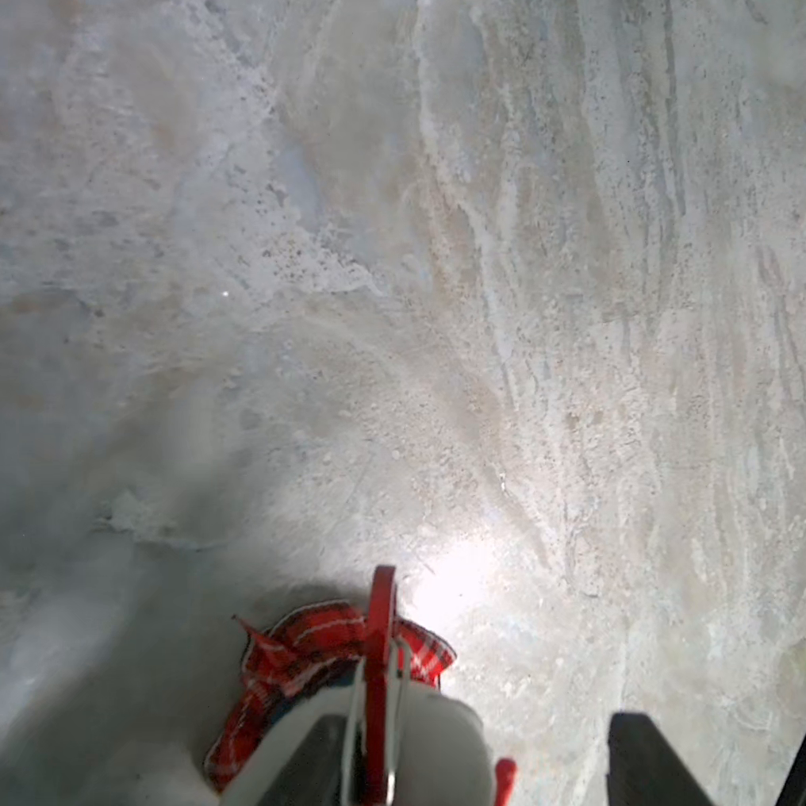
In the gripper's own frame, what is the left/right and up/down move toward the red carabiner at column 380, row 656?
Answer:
left by 1.7 cm, up by 1.6 cm
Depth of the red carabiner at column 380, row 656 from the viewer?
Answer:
9.1 cm
